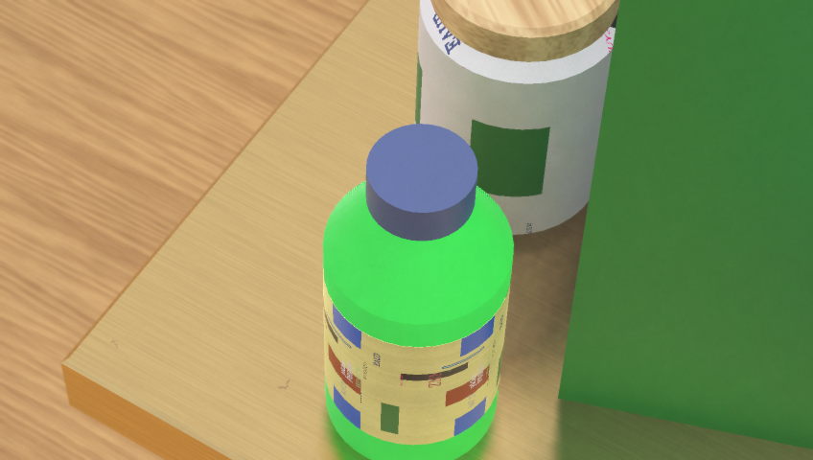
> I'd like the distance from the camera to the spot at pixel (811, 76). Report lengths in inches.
20.5 in
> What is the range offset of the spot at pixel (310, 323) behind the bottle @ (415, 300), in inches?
3.9 in
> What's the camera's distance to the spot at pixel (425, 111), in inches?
26.5 in
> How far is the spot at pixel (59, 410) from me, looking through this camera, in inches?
67.4 in
